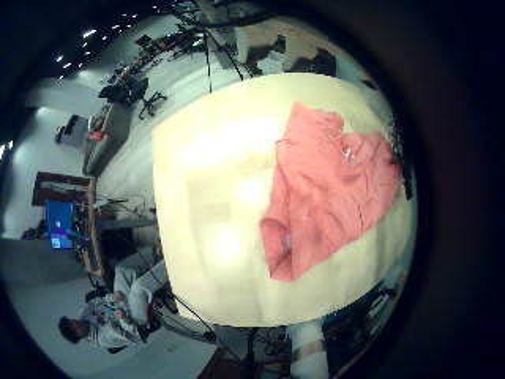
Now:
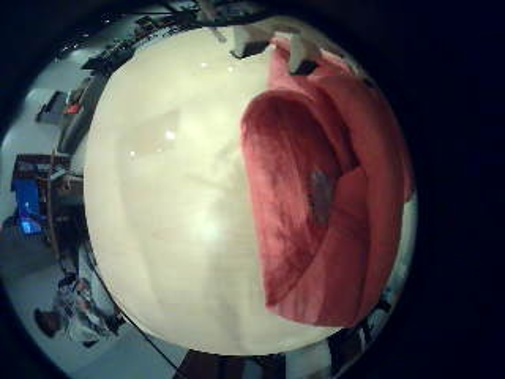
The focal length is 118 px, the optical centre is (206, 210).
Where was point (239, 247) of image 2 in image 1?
[256, 259]
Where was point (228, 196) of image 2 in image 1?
[251, 242]
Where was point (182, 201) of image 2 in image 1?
[234, 243]
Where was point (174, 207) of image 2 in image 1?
[231, 246]
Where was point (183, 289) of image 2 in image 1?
[233, 279]
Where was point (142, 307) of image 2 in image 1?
[205, 297]
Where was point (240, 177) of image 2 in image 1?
[256, 236]
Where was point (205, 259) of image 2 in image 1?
[244, 265]
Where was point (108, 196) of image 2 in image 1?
[190, 238]
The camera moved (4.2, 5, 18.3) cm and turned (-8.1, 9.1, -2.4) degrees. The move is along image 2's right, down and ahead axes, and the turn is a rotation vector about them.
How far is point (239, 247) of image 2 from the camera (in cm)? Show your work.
Match in image 1: (256, 259)
Lens distortion: too large to triangulate
Estimated depth ≈ 9.2 cm
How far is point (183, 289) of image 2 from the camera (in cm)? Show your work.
Match in image 1: (233, 279)
Lens distortion: too large to triangulate
Estimated depth ≈ 11.3 cm
